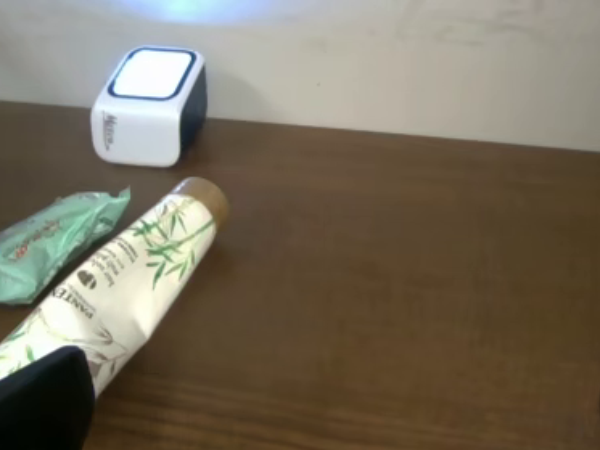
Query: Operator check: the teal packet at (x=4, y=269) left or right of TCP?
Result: Left.
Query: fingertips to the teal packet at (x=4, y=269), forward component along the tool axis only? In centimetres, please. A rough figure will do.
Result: 20 cm.
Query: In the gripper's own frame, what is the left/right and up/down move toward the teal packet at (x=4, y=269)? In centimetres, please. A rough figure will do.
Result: Left by 21 cm; down by 11 cm.
